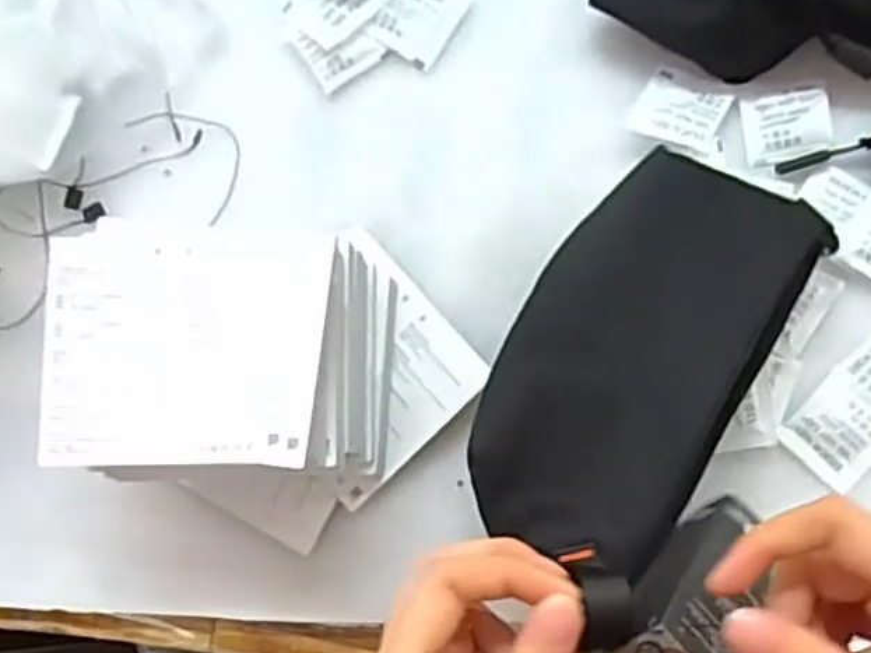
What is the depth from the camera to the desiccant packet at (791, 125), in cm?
40.9
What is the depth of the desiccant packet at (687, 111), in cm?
41.0
